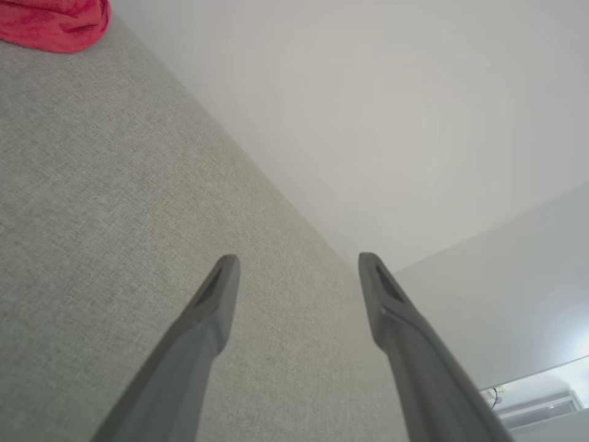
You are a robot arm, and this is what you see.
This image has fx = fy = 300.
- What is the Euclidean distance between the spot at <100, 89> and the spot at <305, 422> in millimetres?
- Best guess: 310 mm.
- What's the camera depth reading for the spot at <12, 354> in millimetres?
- Around 130 mm.
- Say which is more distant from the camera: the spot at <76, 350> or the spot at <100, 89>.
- the spot at <100, 89>
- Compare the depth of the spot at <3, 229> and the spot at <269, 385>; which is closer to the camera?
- Closer: the spot at <3, 229>
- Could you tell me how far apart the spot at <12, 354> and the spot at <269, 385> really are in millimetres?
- Looks like 158 mm.
